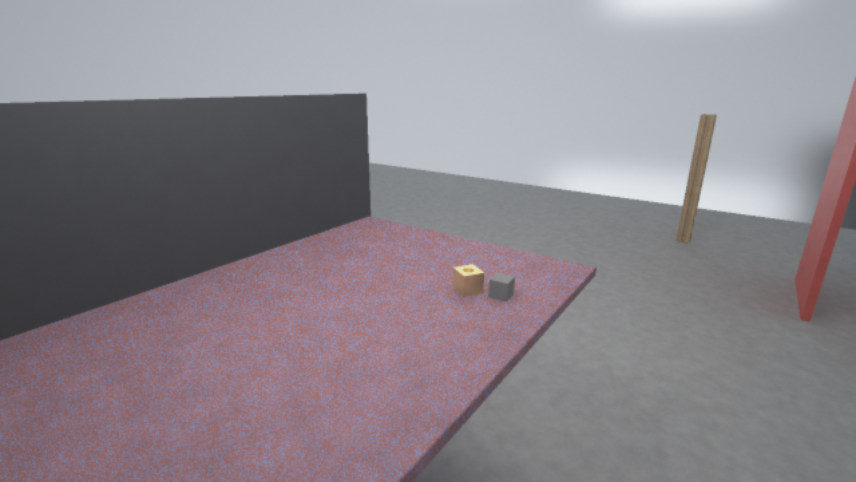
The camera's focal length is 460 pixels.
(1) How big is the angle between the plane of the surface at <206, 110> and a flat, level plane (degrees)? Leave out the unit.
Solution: 90
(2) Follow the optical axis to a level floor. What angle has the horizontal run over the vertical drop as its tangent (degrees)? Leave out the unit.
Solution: 71
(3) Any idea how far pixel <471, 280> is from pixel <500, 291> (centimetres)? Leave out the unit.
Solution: 7.7
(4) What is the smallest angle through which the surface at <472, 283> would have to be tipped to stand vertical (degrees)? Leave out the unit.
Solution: 0
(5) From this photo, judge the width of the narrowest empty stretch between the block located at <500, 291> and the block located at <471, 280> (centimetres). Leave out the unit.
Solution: 2.0
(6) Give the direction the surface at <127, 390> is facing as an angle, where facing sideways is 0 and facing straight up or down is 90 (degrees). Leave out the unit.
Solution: 90
